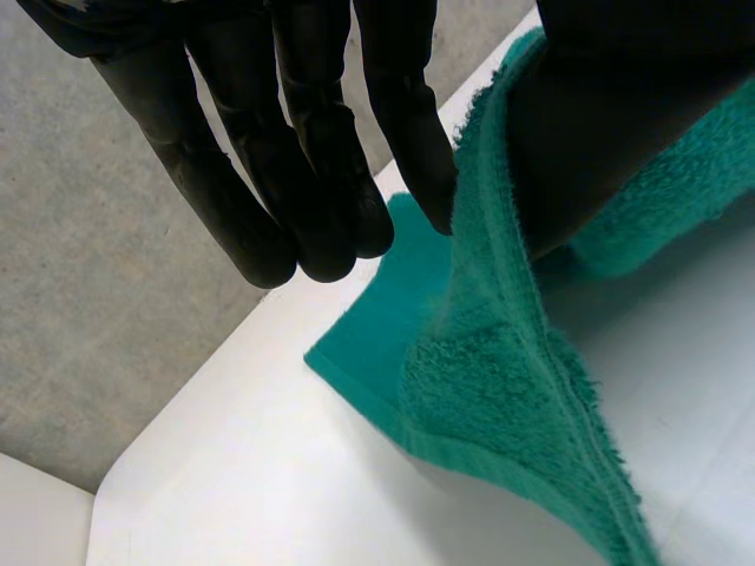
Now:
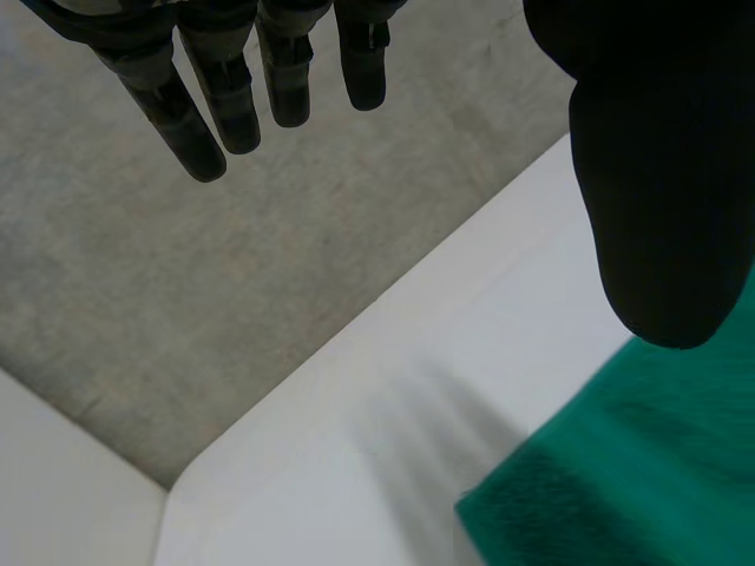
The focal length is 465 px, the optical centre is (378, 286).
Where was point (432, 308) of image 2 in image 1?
[324, 284]
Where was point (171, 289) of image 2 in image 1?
[68, 297]
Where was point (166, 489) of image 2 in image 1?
[92, 493]
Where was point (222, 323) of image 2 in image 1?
[127, 324]
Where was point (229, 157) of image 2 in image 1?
[111, 161]
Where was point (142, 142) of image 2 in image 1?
[12, 153]
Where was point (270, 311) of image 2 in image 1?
[175, 306]
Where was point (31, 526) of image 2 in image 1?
out of view
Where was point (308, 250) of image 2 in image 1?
[204, 244]
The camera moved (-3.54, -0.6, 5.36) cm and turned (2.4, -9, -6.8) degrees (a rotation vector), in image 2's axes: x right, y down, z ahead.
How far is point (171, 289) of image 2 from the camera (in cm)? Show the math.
Same point in image 1: (68, 297)
Lens distortion: small
Corrected for the turn = (68, 297) rotated by (-2.4, 9, 6.8) degrees = (164, 285)
Parallax in x = 164 − 171 = -7 px, too small to triangulate
Estimated depth ≈ 53.8 cm
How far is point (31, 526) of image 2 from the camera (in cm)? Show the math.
Same point in image 1: out of view, so can't triangulate
Estimated depth ≈ 39.7 cm
